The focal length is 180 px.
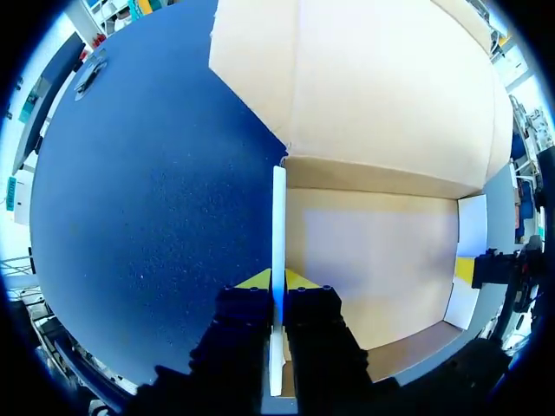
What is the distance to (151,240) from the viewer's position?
0.356 ft

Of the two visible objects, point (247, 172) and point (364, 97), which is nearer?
point (364, 97)

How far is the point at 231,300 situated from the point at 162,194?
90mm

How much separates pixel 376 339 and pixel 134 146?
0.867 ft

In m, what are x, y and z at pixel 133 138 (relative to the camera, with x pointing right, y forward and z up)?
(-0.130, 0.118, 0.058)

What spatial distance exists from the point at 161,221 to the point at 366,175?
142 millimetres

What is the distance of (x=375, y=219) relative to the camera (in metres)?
0.118

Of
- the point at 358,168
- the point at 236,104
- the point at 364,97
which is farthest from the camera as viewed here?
the point at 236,104

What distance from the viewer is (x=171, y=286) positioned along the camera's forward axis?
0.105 metres

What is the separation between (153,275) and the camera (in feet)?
0.345

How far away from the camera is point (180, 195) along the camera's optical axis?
11.4 centimetres

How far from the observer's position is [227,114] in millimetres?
123

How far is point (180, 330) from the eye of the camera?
0.100 meters

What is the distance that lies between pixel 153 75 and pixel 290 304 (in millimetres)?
239

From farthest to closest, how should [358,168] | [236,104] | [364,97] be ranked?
[236,104], [358,168], [364,97]

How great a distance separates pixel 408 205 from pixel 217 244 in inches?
5.76

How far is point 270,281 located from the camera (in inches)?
3.65

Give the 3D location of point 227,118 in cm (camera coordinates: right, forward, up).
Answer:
(-3.8, 12.3, 6.3)

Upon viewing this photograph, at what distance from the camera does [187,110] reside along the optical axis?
12.3cm

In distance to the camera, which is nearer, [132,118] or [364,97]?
[364,97]

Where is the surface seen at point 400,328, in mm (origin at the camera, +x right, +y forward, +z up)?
(107, 106, -110)

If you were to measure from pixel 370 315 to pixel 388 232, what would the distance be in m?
0.065

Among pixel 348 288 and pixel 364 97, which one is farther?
pixel 348 288
